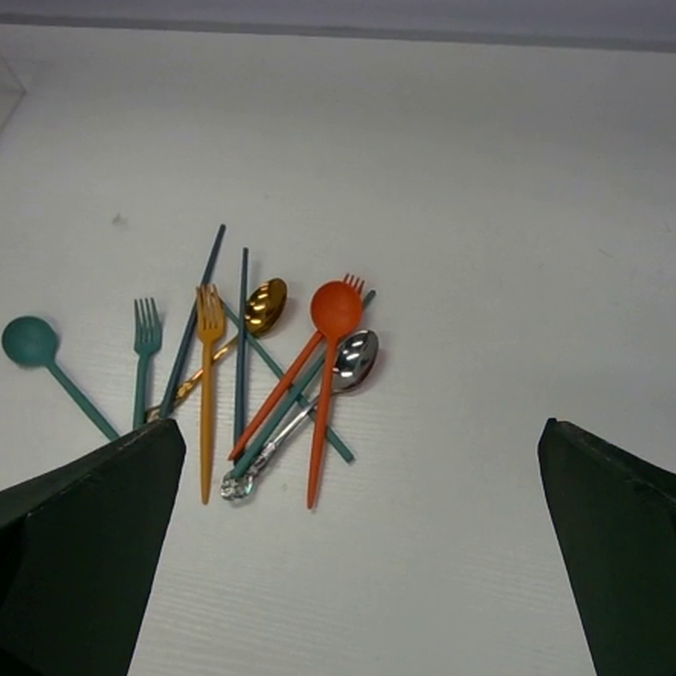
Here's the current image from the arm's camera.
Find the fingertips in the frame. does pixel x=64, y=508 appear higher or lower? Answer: lower
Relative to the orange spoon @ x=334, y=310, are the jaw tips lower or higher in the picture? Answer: lower
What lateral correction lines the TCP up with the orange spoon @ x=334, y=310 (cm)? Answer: left 1.9 centimeters
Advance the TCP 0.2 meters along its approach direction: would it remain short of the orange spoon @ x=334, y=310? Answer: yes
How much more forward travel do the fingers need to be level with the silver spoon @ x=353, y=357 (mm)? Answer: 210 millimeters
